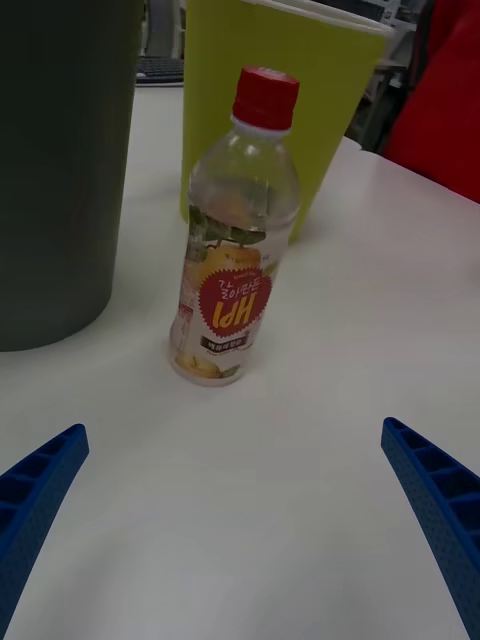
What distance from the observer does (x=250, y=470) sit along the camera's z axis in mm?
260

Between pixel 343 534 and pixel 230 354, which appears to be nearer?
pixel 343 534

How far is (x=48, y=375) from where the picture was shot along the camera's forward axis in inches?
11.12

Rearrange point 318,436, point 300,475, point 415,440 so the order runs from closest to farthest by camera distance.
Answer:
point 415,440 < point 300,475 < point 318,436

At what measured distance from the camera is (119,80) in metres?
0.21

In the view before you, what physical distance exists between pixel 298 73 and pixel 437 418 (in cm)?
31.1

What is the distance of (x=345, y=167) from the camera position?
0.73m

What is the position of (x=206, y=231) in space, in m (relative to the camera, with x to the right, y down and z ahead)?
(-0.018, -0.052, 0.223)

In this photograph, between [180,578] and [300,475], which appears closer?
[180,578]

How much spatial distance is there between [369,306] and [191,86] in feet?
0.94

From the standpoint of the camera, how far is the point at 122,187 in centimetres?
27.8

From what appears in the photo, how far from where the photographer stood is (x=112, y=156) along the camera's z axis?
238 mm

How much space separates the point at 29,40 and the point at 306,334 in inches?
11.32

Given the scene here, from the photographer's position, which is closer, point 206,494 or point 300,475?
point 206,494

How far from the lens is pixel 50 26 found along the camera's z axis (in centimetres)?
16.5

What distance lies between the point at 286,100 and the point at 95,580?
0.855 ft

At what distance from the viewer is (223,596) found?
0.21 meters

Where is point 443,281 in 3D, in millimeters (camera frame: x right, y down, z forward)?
(260, -52, 496)

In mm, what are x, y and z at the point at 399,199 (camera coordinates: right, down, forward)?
(277, -211, 673)

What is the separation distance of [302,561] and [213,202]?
210 mm

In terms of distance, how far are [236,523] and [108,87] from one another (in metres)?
0.25

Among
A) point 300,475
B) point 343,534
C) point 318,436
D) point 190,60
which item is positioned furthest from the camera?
point 190,60

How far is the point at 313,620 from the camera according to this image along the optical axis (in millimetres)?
206
